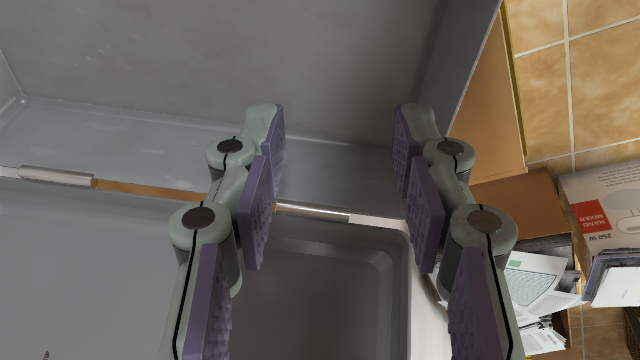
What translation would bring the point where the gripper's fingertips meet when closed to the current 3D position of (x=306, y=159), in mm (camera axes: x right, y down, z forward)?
(-14, -4, 102)

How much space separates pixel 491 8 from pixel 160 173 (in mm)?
179

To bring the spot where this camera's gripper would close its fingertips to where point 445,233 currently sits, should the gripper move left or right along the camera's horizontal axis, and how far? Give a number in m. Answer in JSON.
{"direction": "right", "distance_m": 0.028}

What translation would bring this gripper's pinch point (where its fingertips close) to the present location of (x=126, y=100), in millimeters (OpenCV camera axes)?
(-121, -39, 105)

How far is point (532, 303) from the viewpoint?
1346 mm

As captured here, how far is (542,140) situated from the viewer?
4.254ft

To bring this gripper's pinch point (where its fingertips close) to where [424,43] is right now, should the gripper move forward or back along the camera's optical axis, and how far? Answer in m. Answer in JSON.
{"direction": "forward", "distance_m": 0.062}

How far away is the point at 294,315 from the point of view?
0.728ft

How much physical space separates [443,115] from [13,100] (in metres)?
0.249

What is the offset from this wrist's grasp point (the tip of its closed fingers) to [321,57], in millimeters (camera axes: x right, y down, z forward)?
(-5, -55, 73)

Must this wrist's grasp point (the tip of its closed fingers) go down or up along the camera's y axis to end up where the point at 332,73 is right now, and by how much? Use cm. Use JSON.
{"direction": "up", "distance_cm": 4.9}

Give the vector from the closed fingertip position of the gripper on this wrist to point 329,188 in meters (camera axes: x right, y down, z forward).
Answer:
(-0.001, 0.013, 0.090)

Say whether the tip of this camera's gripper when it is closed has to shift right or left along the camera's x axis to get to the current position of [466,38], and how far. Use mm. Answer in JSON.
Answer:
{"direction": "right", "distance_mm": 51}

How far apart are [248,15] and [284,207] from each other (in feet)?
0.322

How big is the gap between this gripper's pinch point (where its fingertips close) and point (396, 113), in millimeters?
27

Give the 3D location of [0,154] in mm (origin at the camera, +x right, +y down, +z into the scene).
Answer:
(-176, -14, 227)

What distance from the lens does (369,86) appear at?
0.222 m

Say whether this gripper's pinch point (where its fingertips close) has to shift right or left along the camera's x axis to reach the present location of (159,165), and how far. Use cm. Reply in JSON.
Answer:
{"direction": "left", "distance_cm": 9.6}

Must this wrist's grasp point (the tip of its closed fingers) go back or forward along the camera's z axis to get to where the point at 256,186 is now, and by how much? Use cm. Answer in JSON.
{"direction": "back", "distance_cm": 3.1}

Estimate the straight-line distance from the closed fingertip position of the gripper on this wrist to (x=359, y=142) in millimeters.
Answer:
112
